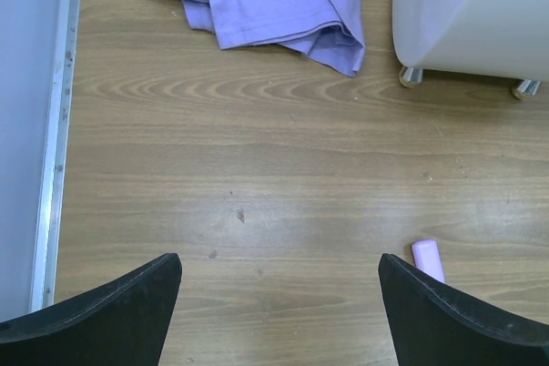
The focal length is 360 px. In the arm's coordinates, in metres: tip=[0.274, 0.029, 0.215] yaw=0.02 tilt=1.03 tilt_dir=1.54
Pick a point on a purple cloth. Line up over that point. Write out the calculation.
Purple cloth: pixel (319, 25)
Where the gripper would land: (271, 268)
Error right in the image ≈ 0.044 m
Error up in the image ≈ 0.228 m
Image right, in the arm's axes = (cos(yaw), sin(yaw)) = (cos(0.02), sin(0.02)) = (1.000, 0.020)
Image up, in the arm's axes = (-sin(yaw), cos(yaw)) = (-0.020, 1.000)
Move = error right × image right + error up × image up = 0.044 × (1.000, 0.020) + 0.228 × (-0.020, 1.000) = (0.039, 0.229) m
Goal = tip + move = (0.274, 0.029) + (0.039, 0.229) = (0.313, 0.258) m
Length of the move = √(0.039² + 0.229²) = 0.232 m
Lined up before the move (within 0.02 m)? 0.232 ≥ 0.02, so no
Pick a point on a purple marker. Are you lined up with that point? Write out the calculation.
Purple marker: pixel (425, 250)
Where the gripper would land: (271, 268)
Error right in the image ≈ 0.146 m
Error up in the image ≈ 0.016 m
Image right, in the arm's axes = (cos(yaw), sin(yaw)) = (cos(0.02), sin(0.02)) = (1.000, 0.020)
Image up, in the arm's axes = (-sin(yaw), cos(yaw)) = (-0.020, 1.000)
Move = error right × image right + error up × image up = 0.146 × (1.000, 0.020) + 0.016 × (-0.020, 1.000) = (0.146, 0.019) m
Goal = tip + move = (0.274, 0.029) + (0.146, 0.019) = (0.420, 0.048) m
Length of the move = √(0.146² + 0.019²) = 0.147 m
Lined up (within 0.02 m)? 0.147 ≥ 0.02, so no
